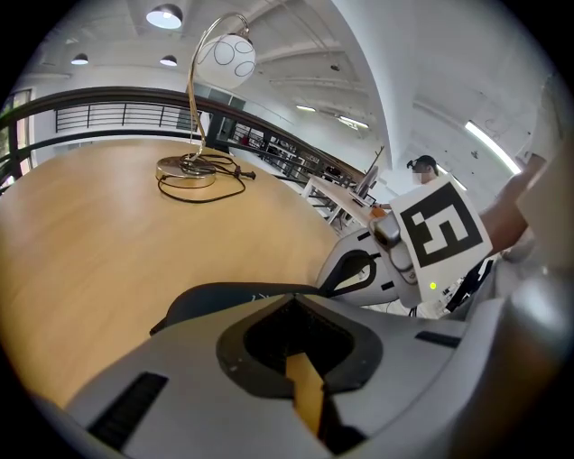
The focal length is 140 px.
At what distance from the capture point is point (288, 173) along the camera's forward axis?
352.3 cm

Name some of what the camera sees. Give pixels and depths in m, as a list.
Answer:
- case (215, 301): 0.106 m

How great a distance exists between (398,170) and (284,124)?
5.328 meters

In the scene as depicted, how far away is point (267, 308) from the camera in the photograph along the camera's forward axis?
80mm

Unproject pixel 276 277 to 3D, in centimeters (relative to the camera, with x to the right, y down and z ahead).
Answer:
(-1.5, 7.0, 19.4)

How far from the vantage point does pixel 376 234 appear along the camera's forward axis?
12.1 centimetres

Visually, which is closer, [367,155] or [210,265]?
[210,265]

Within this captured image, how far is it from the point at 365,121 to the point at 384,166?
5.785 ft

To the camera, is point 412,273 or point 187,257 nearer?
point 412,273

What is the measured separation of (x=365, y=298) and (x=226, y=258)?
182 millimetres

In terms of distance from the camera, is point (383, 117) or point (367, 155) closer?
point (383, 117)

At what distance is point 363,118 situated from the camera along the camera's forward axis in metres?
3.581

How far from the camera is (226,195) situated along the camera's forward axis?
0.975ft

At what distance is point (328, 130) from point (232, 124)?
4.116m

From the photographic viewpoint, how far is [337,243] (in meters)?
0.179

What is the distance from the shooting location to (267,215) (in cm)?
31.6

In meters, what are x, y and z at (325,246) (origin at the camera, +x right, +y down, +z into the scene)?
(0.093, 0.042, 0.322)

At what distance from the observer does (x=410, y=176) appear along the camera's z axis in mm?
3476
